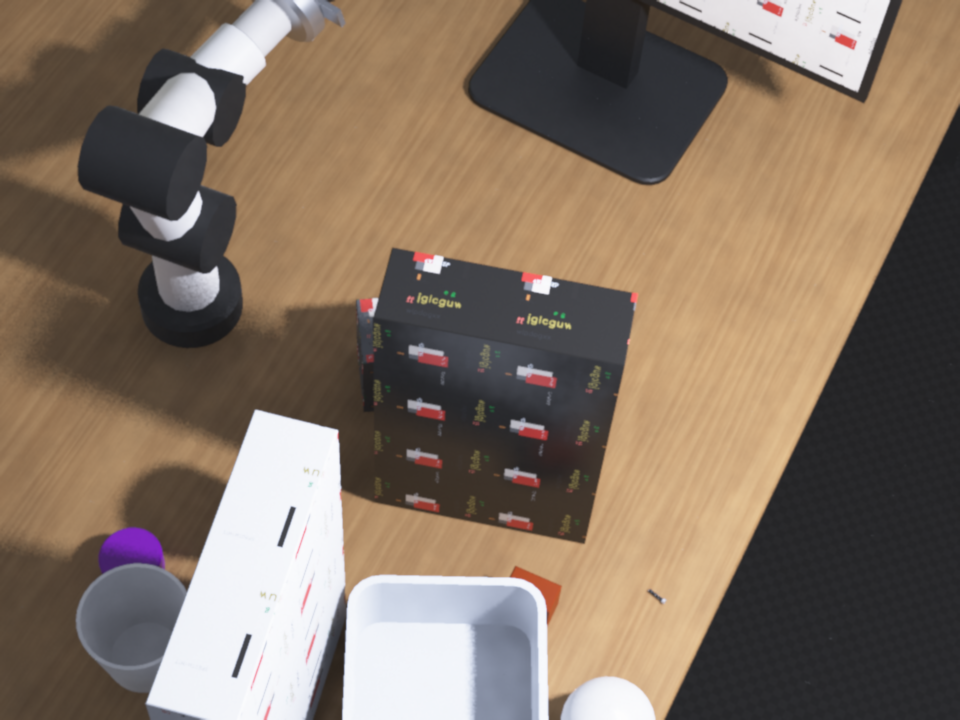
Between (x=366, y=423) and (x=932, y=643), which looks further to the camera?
(x=932, y=643)

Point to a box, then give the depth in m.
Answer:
(495,392), 1.334 m

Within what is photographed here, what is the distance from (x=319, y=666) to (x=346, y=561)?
0.423 feet

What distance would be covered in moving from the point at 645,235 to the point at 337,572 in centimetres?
49.8

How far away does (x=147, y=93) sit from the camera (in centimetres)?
160.9

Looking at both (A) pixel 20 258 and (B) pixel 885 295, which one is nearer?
(A) pixel 20 258

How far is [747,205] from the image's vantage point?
5.613ft

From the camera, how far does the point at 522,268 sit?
1662mm

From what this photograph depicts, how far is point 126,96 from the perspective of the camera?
1744 millimetres

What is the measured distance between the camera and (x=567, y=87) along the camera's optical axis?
69.36 inches

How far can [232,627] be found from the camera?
3.711 feet

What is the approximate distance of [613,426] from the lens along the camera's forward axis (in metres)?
1.581

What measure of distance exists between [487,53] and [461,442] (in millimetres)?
532

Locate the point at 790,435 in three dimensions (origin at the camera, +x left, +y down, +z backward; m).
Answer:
(-0.273, 0.066, -1.584)

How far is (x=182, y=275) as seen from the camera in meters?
1.531

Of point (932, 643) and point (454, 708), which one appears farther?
point (932, 643)

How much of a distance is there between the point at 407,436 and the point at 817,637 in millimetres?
1222

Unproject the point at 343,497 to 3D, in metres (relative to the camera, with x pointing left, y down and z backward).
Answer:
(0.116, 0.117, -1.533)
